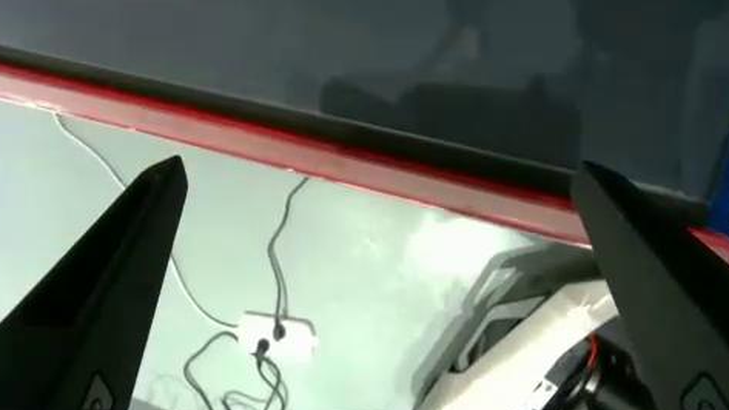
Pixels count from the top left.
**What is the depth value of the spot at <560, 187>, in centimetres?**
I'd say 20 centimetres.

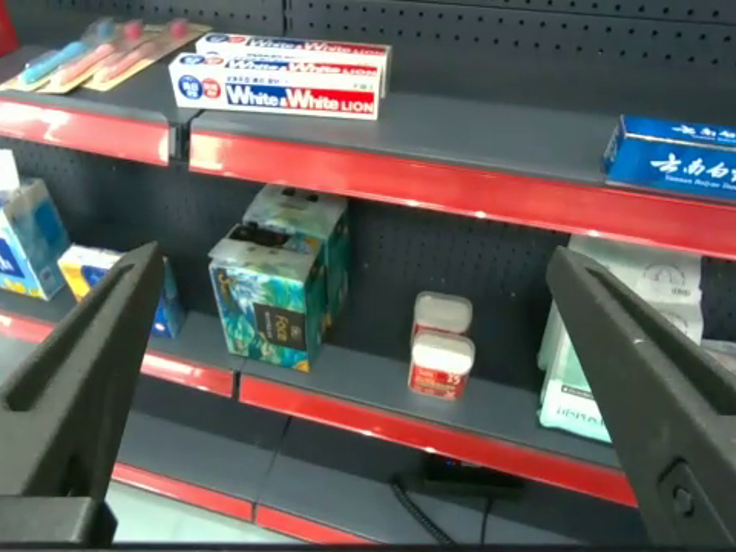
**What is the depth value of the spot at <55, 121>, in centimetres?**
I'd say 49 centimetres.

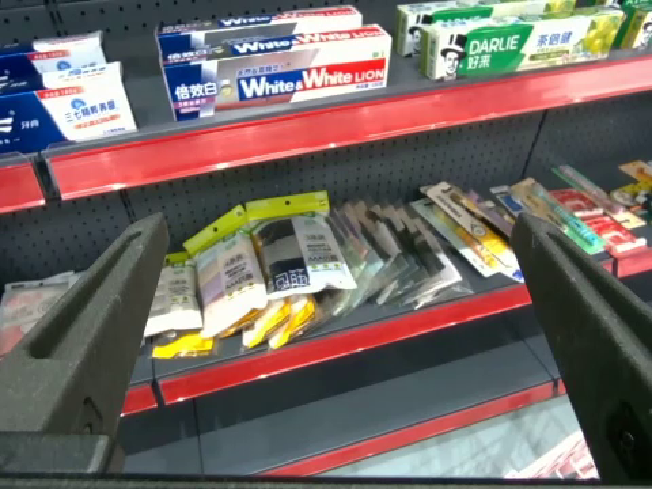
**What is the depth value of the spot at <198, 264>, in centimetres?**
I'd say 79 centimetres.

